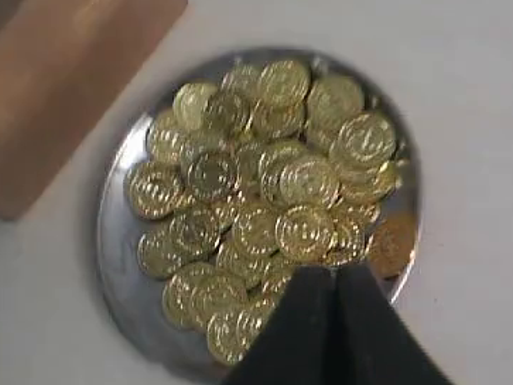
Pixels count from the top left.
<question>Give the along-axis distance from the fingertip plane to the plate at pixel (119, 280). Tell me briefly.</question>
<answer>25.2 cm.</answer>
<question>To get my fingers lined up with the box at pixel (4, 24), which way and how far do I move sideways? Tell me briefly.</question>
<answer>That's 17.3 cm left.</answer>
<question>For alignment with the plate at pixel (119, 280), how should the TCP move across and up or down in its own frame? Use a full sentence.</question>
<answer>It's 12.1 cm left and 15.5 cm down in the gripper's frame.</answer>
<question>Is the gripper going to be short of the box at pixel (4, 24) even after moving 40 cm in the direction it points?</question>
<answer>nope</answer>
